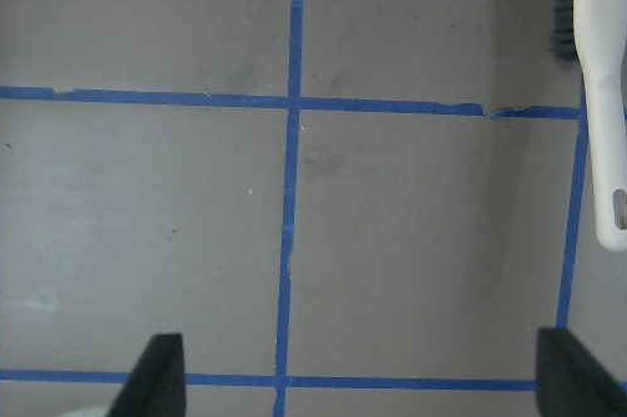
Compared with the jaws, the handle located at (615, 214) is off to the right.
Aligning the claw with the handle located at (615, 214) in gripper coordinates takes 201 millimeters right and 25 millimeters down.
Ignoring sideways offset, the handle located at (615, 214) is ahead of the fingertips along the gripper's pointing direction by 254 millimeters.
